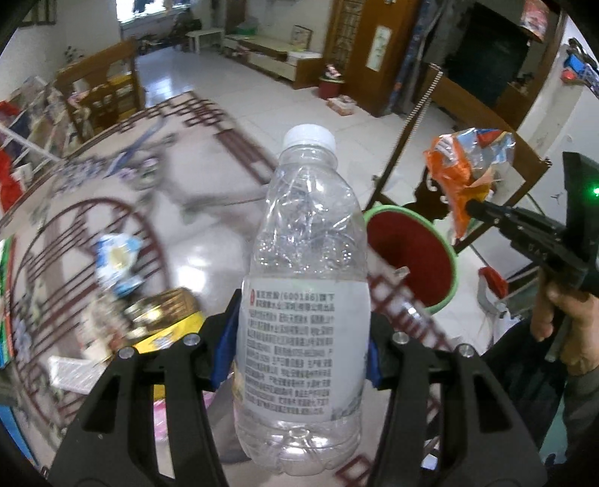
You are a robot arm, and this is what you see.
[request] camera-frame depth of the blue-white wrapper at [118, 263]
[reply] 22.5 cm
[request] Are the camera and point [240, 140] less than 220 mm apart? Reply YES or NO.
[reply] NO
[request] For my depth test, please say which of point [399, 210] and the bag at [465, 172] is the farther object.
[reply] point [399, 210]
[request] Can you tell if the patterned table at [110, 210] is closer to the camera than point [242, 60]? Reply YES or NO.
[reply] YES
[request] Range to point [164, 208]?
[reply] 31.2 cm
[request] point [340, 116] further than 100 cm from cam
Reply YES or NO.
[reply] YES
